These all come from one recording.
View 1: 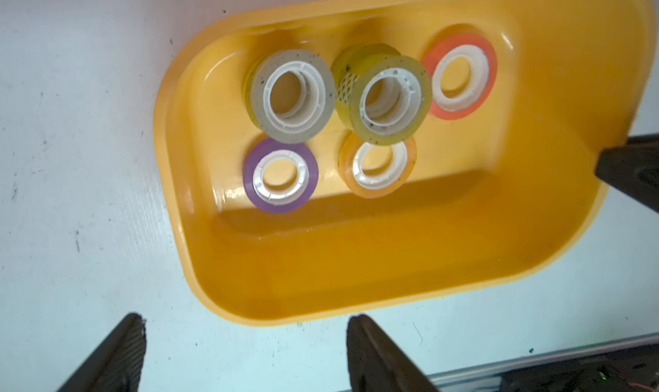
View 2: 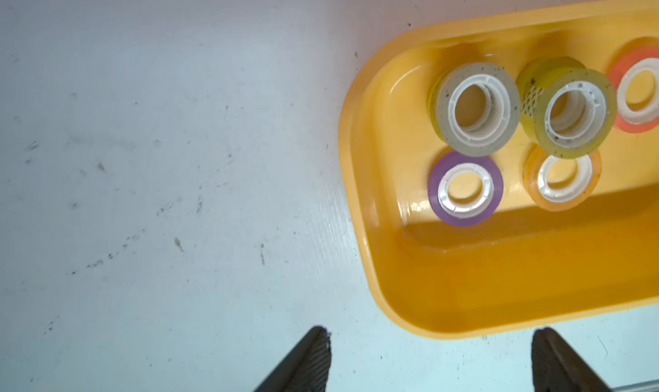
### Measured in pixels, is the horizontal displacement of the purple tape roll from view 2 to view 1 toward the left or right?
left

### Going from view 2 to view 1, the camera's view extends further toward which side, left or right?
right

